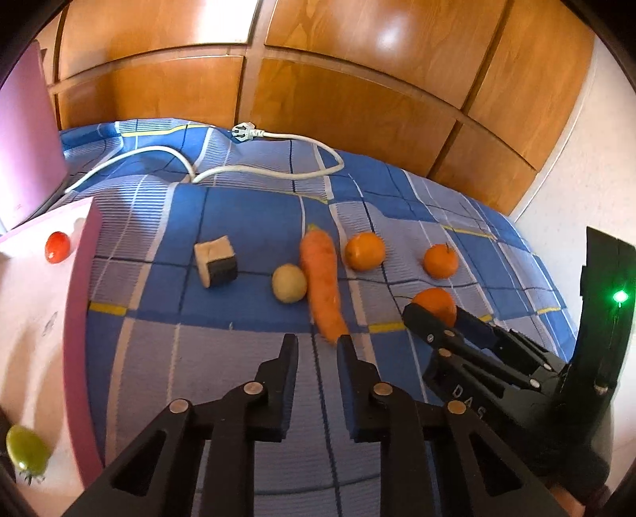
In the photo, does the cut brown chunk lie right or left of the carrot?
Left.
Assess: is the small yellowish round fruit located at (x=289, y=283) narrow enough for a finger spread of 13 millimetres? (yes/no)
No.
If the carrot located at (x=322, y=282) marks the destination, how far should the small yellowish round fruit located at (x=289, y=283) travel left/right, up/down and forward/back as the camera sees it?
Right 23 millimetres; up 0 millimetres; forward 7 millimetres.
